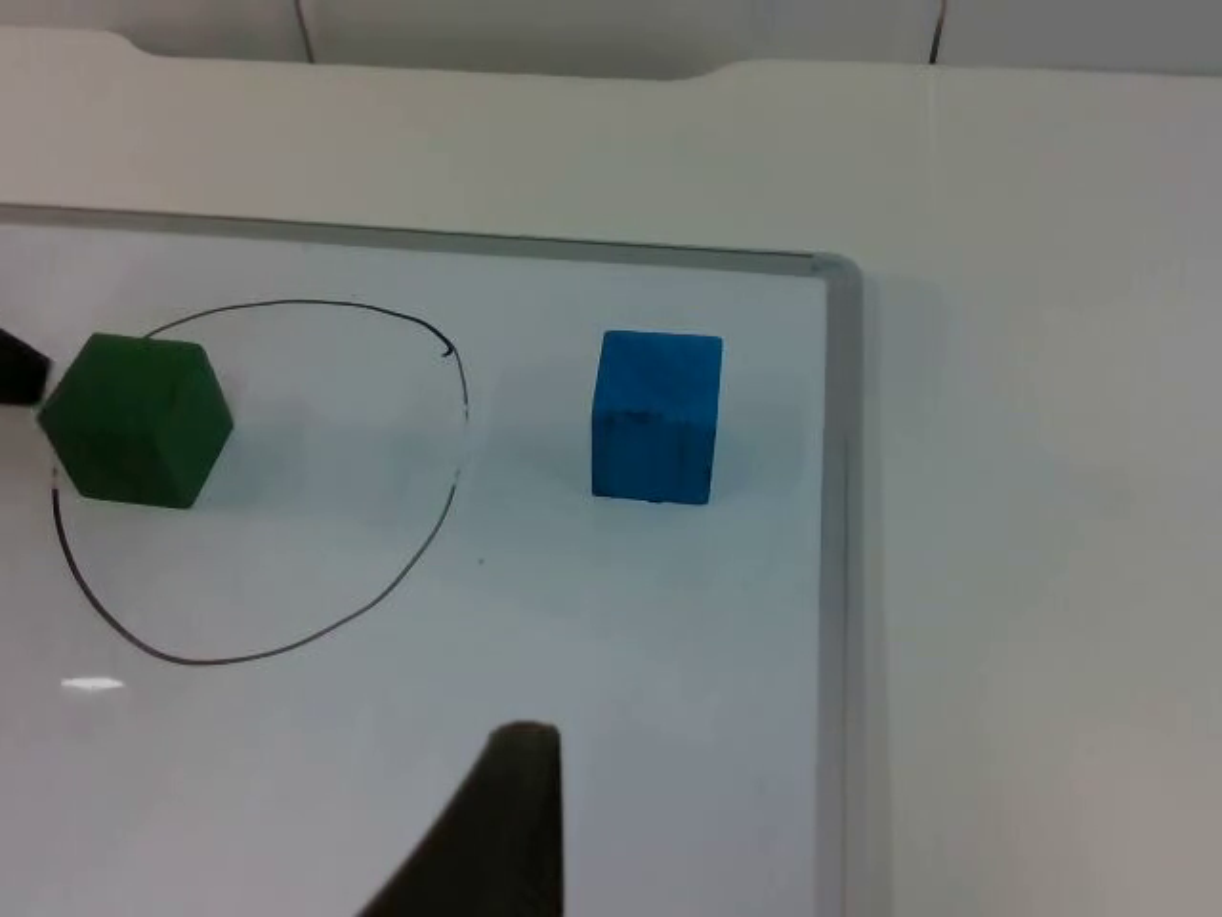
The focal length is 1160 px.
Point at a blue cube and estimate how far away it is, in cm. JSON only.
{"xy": [655, 417], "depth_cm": 44.4}
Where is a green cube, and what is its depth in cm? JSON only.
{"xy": [134, 421], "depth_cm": 45.0}
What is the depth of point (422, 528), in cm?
47.6
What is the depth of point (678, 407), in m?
0.446
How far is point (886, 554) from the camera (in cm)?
46.5
